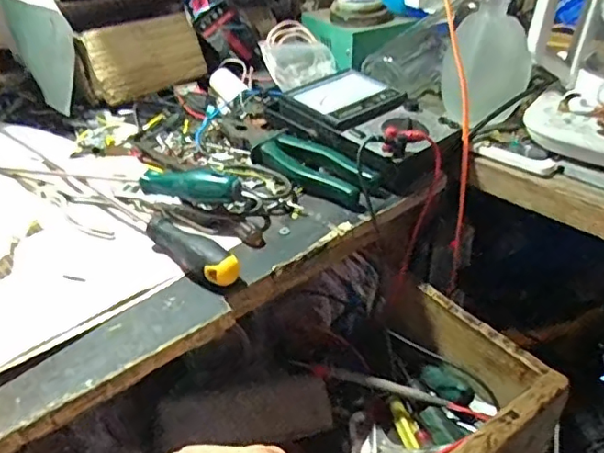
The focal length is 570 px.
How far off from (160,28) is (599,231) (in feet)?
1.680

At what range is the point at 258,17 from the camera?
2.623 ft

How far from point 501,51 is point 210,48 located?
1.123ft

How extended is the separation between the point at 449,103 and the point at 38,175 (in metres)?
0.439

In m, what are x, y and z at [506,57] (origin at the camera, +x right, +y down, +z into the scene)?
(0.212, -0.175, 0.590)

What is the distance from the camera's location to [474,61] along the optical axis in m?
0.586

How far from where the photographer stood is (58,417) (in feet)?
1.182

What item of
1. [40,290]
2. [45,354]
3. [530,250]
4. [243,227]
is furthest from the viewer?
[530,250]

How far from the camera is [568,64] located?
22.51 inches

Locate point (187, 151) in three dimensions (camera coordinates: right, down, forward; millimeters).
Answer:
(-123, -81, 607)

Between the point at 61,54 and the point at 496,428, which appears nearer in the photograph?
the point at 496,428

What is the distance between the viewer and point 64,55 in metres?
0.622

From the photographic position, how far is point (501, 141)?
585 millimetres

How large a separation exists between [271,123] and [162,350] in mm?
303

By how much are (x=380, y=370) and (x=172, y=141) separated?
32.5 centimetres

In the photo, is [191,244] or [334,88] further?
[334,88]

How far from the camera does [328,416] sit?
0.511 meters

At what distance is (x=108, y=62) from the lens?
649 millimetres

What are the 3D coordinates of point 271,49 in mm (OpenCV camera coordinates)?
(-38, -216, 686)

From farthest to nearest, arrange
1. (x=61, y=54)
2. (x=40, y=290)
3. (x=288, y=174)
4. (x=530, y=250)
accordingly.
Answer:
(x=530, y=250), (x=61, y=54), (x=288, y=174), (x=40, y=290)

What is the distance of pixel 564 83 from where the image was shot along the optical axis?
23.12 inches

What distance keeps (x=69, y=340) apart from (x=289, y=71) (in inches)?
17.07

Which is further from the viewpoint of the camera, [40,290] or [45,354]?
[40,290]
